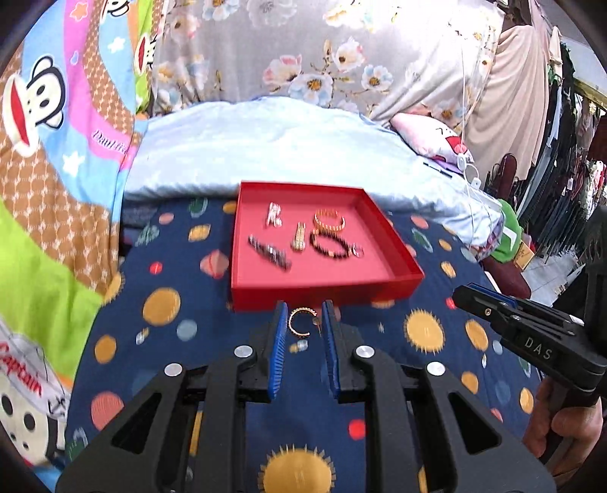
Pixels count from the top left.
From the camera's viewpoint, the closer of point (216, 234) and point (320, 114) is point (216, 234).
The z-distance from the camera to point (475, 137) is 0.974 metres.
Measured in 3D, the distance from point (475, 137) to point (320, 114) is 0.921 metres.
